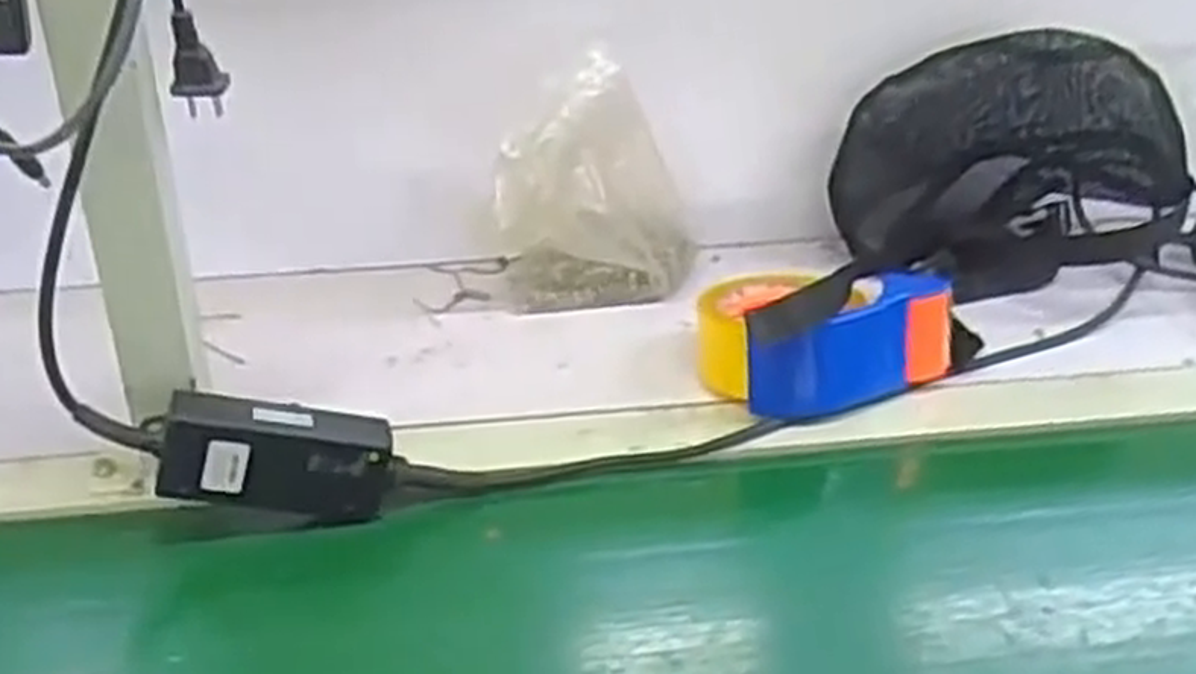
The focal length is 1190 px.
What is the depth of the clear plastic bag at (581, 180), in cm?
83.2
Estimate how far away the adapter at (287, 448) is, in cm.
62.4
